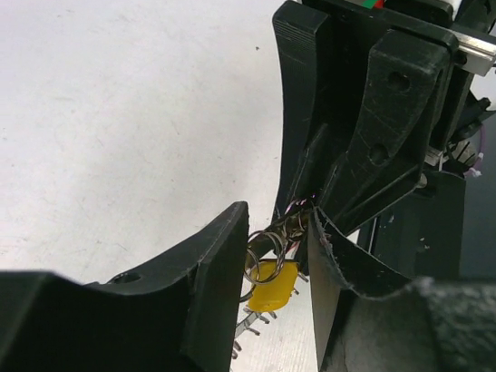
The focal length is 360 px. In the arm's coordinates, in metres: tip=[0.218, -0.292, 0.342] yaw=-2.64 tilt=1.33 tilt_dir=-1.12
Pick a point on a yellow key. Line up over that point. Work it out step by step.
Yellow key: at (270, 288)
Where the gripper would land: (269, 225)
Gap right in the image ~ 0.006 m
Gap up in the image ~ -0.025 m
Image right, in the arm's axes = (cos(yaw), sin(yaw)) = (cos(-2.64), sin(-2.64)) = (-0.877, -0.481)
Image up, in the arm's axes = (-sin(yaw), cos(yaw)) = (0.481, -0.877)
Move = gap right * image right + gap up * image up = 0.006 * (-0.877, -0.481) + (-0.025) * (0.481, -0.877) = (-0.017, 0.019) m
New position = tip + move = (0.218, -0.292) + (-0.017, 0.019) = (0.201, -0.273) m
Length of the move = sqrt((-0.017)**2 + 0.019**2) = 0.025 m
Lined up to begin with (within 0.02 m)? 0.025 >= 0.02, so no
